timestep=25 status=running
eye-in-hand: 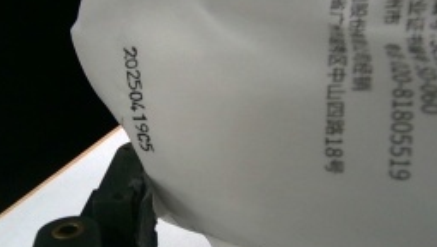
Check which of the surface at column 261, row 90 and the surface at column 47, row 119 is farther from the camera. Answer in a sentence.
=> The surface at column 47, row 119 is deeper.
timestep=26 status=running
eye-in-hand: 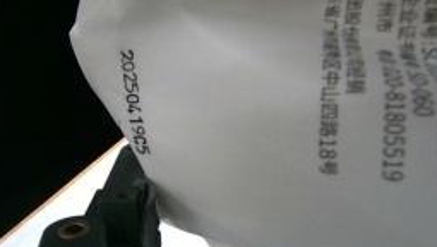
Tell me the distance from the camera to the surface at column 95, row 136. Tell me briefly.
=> 1.214 m from the camera.
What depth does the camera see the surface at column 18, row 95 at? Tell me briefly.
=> Maybe 1.046 m.
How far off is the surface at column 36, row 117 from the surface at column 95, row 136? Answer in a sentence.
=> The distance is about 0.200 m.
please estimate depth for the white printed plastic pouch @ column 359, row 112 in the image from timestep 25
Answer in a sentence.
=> I'd estimate 0.061 m.
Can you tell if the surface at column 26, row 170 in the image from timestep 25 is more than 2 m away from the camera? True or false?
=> false
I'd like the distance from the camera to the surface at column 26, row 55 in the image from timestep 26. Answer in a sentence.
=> It's 1.082 m away.
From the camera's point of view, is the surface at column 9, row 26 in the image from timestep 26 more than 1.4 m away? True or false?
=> false
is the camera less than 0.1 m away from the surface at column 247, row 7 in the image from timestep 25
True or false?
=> true
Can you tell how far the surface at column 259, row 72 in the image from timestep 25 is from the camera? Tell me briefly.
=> 0.065 m or so.
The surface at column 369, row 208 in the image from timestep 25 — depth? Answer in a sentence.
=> It's roughly 0.062 m from the lens.
